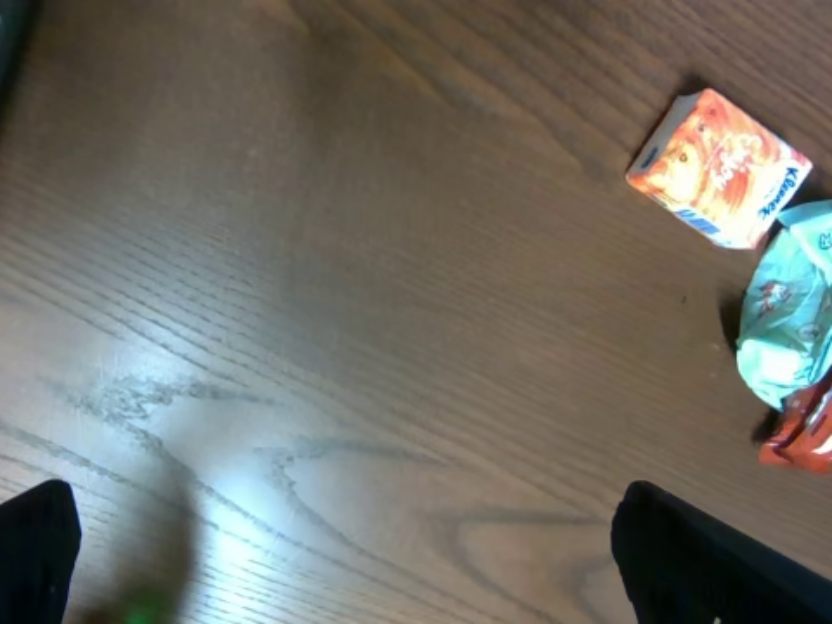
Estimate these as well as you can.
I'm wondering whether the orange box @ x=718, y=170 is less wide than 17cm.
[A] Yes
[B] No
[A]
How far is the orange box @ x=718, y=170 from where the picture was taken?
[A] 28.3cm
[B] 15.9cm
[A]
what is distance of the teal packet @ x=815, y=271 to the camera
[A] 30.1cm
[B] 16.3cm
[A]
